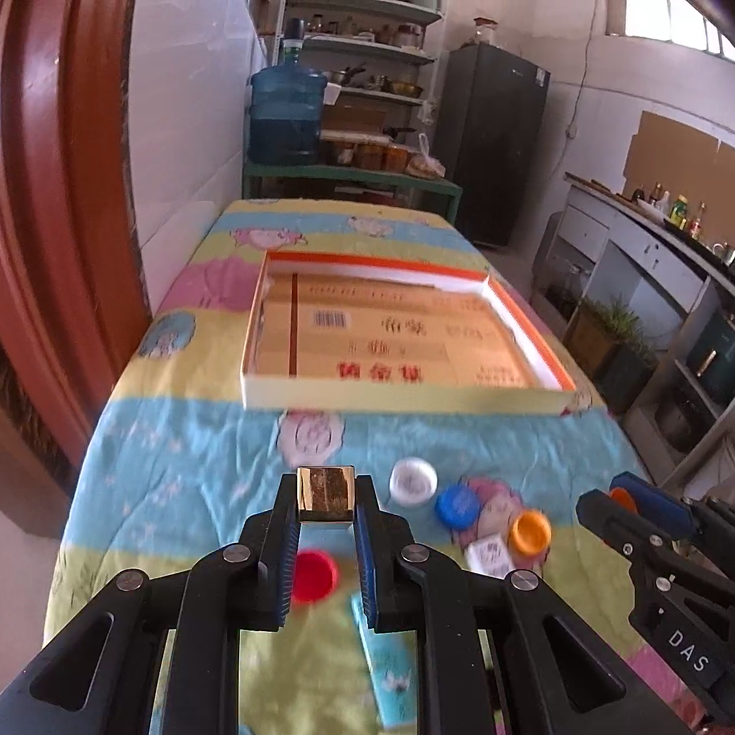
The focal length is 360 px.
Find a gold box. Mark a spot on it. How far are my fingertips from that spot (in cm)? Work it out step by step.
Where the fingertips would meet: at (328, 485), depth ≈ 13.1 cm
Gold box: at (326, 498), depth ≈ 11.2 cm
Forward = object depth - fingertip depth = 11.2 - 13.1 = -1.9 cm
Right of the fingertips ≈ -0.1 cm
Down from the fingertips ≈ -0.1 cm
Distance = sqrt(forward^2 + right^2 + down^2) = sqrt((-1.9)^2 + (-0.1)^2 + (-0.1)^2) = 1.9 cm
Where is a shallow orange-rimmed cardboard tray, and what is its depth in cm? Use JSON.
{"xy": [405, 398], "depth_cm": 26.5}
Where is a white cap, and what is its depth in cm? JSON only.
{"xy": [413, 481], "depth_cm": 22.6}
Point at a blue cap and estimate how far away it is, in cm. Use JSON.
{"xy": [457, 505], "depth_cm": 20.9}
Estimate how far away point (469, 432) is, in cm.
26.5
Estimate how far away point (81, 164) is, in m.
0.165
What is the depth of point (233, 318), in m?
0.349
